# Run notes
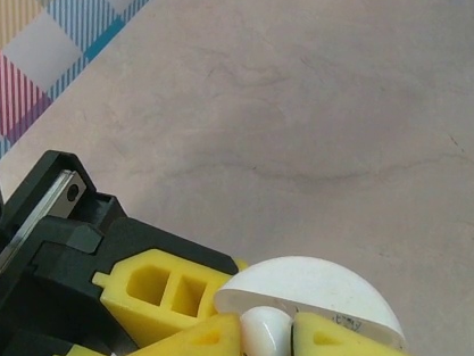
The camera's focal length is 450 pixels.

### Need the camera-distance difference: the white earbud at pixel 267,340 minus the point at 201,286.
around -4.3 centimetres

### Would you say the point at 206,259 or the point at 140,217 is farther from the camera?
the point at 140,217

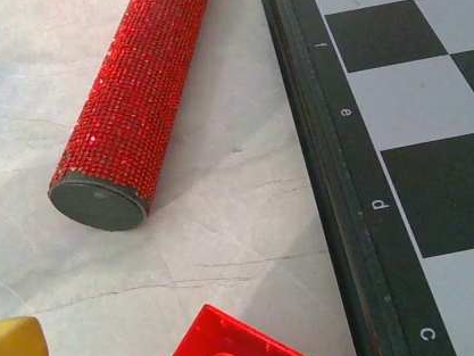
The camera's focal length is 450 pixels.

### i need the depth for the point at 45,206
around 20.7 centimetres

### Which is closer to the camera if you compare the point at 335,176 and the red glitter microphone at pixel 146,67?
the point at 335,176

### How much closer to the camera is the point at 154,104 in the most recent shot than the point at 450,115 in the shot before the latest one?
18.5 centimetres

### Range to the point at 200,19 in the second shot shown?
around 24.1 centimetres

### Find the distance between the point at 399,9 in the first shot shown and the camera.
around 47.0 centimetres

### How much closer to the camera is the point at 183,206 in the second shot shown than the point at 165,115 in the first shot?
33.2 centimetres

